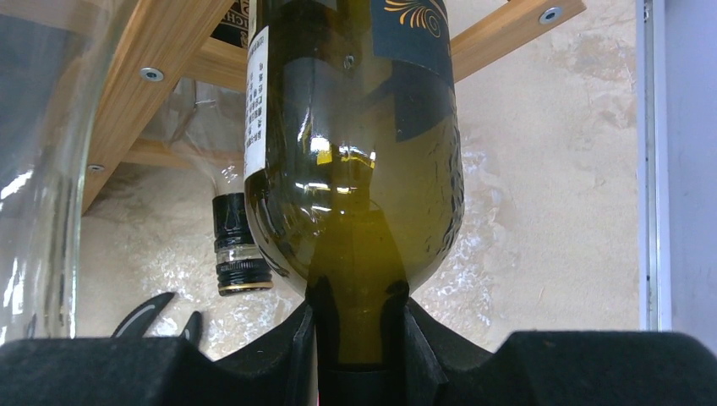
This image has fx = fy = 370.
Quick one: depth of the wine rack at x=169, y=76? A rough figure will do.
Approx. 14 cm
Relative to the camera, is the surface at x=171, y=258 farther off than the dark green wine bottle at x=356, y=169? Write 1 for yes and 0 for no.
1
Measure how far the wine rack at x=169, y=76 and the dark green wine bottle at x=356, y=169 are from each other. A rough figure will do.
Approx. 10 cm
Which one is more distant from the lens: the surface at x=684, y=37 or the surface at x=340, y=19?
The surface at x=684, y=37
Depth reading at the surface at x=587, y=214? A rough figure will do.
Approx. 28 cm
